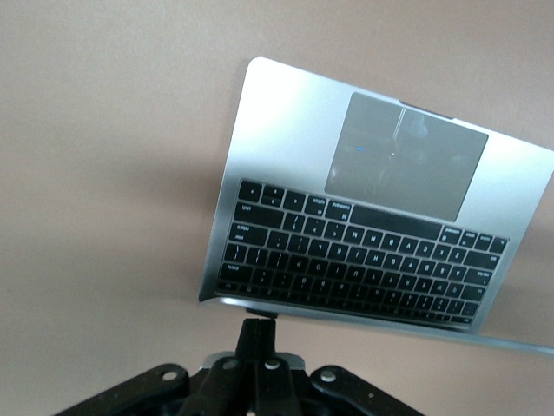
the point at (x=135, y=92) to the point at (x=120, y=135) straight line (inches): 1.4
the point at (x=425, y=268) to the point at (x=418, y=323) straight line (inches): 2.5
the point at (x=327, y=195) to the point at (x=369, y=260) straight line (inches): 3.0
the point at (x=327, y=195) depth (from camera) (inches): 11.3
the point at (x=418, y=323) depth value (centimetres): 34.3
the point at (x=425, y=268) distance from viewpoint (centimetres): 32.5
